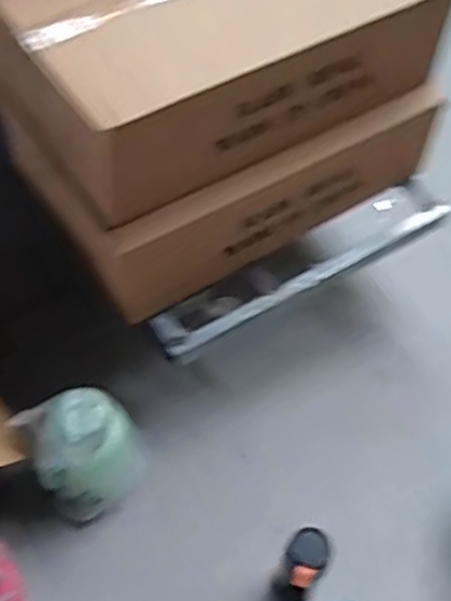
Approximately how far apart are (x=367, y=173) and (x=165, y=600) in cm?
78.7

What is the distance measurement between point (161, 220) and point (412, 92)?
48.4 centimetres

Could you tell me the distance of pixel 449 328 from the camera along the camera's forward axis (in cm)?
153.7

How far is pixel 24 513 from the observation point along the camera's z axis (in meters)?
1.262

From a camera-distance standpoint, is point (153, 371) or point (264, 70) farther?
point (153, 371)

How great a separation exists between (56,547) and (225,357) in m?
0.434

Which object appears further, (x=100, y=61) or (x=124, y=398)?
(x=124, y=398)

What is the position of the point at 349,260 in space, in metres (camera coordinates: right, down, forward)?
(0.207, -0.067, 1.288)

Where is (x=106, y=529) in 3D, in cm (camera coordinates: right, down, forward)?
(-20.5, 39.3, 132.1)

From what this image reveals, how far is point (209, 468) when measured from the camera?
1368 mm

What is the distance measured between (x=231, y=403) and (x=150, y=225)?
0.442m

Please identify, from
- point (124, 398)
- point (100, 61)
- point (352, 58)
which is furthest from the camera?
point (124, 398)

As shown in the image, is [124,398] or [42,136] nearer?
[42,136]

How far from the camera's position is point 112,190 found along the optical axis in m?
1.014

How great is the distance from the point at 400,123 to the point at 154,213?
1.458 ft

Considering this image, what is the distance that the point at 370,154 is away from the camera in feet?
4.047

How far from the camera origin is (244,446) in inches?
54.42

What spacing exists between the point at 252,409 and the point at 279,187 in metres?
0.440

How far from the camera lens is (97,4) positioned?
1.036 meters

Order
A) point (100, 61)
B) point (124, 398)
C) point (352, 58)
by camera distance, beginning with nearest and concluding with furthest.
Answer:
1. point (100, 61)
2. point (352, 58)
3. point (124, 398)

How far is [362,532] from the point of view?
1.322 metres

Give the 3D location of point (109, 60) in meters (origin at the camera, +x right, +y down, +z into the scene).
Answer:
(-0.152, -0.313, 0.985)

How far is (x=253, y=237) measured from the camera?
3.997 ft
